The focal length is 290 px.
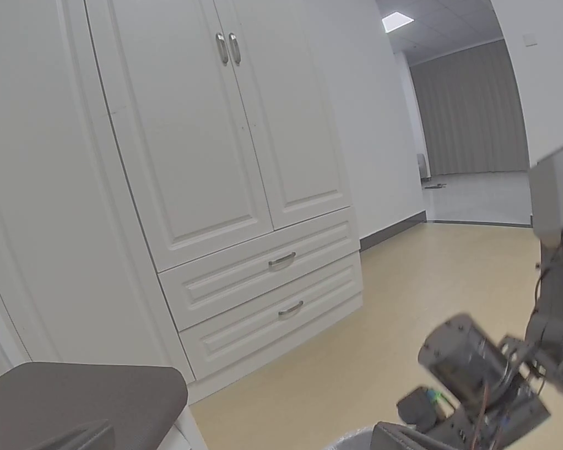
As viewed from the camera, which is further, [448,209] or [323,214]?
[448,209]

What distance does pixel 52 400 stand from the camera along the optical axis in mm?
210

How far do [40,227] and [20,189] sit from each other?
10.7 cm

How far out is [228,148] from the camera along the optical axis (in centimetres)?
84.9

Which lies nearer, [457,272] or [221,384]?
[221,384]

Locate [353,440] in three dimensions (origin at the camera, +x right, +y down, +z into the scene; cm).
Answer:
(11.5, 30.1, 33.2)

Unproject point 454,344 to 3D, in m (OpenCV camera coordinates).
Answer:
(0.135, 0.084, 0.190)

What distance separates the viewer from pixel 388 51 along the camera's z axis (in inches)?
93.64

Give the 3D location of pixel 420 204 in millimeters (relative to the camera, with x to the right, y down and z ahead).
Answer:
(1297, -224, 2612)

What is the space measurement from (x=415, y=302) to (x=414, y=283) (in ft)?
0.685

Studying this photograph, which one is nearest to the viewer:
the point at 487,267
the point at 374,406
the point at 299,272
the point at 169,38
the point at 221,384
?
the point at 374,406

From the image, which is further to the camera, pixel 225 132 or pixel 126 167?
pixel 225 132

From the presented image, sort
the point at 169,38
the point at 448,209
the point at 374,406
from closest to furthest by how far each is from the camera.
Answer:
the point at 374,406, the point at 169,38, the point at 448,209

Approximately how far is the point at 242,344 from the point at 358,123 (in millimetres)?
1775

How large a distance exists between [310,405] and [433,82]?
25.066 ft

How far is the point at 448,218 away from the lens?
8.334 feet

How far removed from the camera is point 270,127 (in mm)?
939

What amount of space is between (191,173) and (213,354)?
54.9cm

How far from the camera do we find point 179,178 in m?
0.758

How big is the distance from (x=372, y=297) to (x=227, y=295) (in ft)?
2.538

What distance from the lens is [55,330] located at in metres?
0.540

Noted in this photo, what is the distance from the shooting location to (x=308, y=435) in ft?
1.922

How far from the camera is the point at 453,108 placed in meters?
6.045
